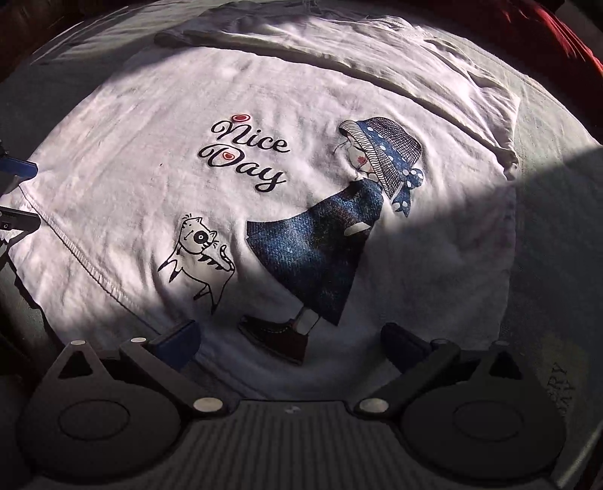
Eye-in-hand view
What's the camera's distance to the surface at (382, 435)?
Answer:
Around 4.6 cm
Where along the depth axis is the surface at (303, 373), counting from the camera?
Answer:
Around 13.5 cm
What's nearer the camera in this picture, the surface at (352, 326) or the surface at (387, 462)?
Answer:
The surface at (387, 462)
